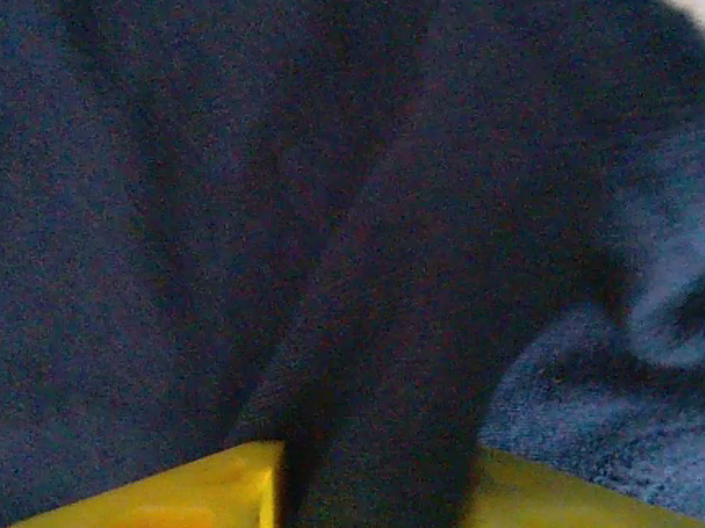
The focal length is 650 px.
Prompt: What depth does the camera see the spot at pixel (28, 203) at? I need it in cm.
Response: 10.5cm

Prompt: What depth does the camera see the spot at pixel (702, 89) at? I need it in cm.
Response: 7.9cm

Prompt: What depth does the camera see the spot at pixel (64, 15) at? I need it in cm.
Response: 9.9cm

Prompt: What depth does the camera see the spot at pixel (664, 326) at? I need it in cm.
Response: 8.6cm

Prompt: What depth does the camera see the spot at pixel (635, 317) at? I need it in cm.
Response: 8.6cm

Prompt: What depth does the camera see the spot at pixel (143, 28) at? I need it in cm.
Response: 9.8cm

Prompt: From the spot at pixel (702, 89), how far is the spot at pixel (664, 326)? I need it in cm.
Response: 3.1cm

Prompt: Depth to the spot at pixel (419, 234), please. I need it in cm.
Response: 8.6cm

